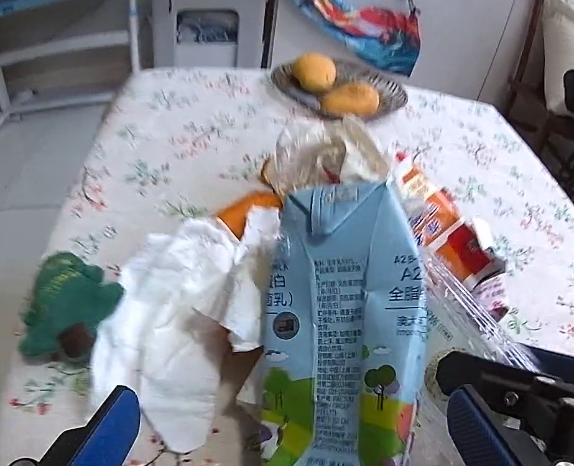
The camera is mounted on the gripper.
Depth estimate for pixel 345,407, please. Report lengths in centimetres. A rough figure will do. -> 12 cm
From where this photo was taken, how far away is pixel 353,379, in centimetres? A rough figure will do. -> 13 cm
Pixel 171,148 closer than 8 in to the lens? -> no
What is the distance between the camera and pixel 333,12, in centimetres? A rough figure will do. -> 101 cm
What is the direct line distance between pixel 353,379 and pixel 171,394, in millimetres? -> 88 mm
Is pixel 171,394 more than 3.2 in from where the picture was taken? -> yes
